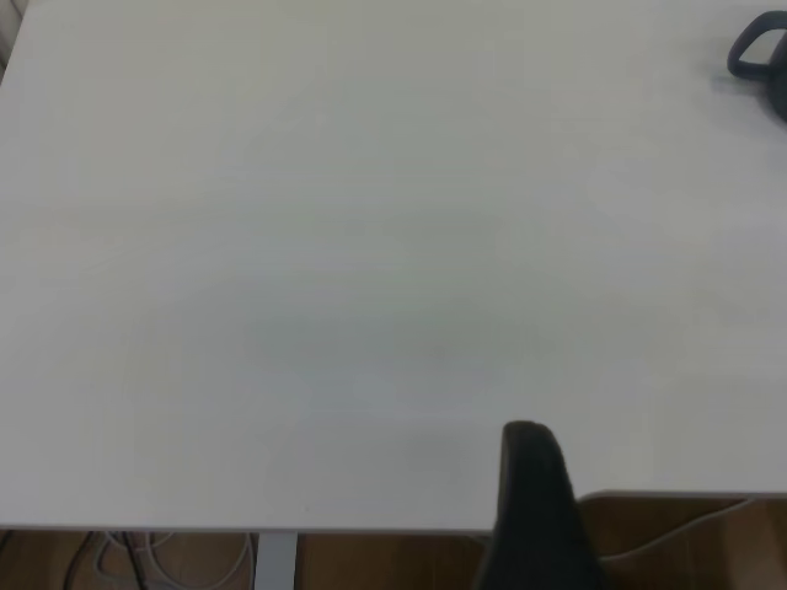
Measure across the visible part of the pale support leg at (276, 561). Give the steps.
Actual span ≈ 6.2 cm
Edges: (257, 560), (295, 562)
Span in the image = sqrt((295 - 257)^2 + (562 - 560)^2) = 38 px
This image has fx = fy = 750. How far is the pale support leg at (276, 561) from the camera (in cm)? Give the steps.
Depth = focal length * actual span / span in the image = 750 * 6.2 / 38 = 122.4 cm
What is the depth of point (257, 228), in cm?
53.8
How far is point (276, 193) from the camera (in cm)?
55.1
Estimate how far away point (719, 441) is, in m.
0.466
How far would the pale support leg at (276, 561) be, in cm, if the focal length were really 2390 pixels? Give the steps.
Depth = focal length * actual span / span in the image = 2390 * 6.2 / 38 = 389.9 cm
